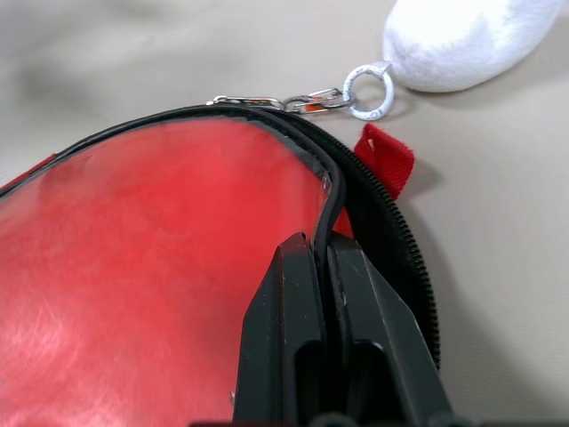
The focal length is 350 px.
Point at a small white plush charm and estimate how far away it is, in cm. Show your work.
Pixel: (443, 44)
Edge pixels: (383, 46), (534, 46)
Span in the image = 534 − 383 = 151 px
Actual span ≈ 5.7 cm
Depth = focal length × actual span / span in the image = 350 × 5.7 / 151 = 13.2 cm
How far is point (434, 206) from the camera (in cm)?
12.1
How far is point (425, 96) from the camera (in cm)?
14.5
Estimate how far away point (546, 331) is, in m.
0.095
